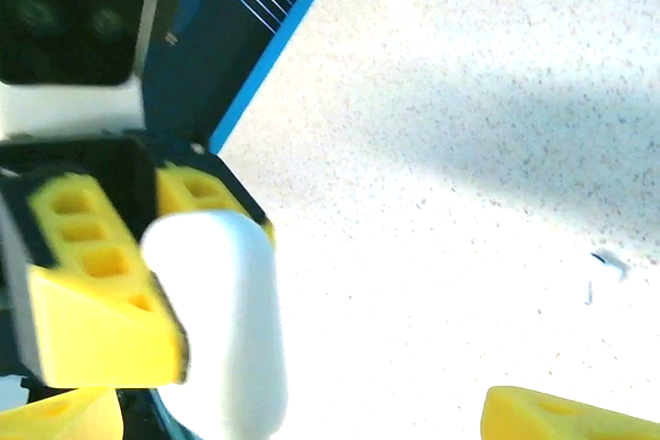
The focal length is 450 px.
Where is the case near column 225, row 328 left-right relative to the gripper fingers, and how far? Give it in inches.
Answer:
left: 0.6 inches
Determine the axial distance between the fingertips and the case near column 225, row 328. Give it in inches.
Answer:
0.5 inches
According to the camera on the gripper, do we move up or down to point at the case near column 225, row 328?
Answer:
up
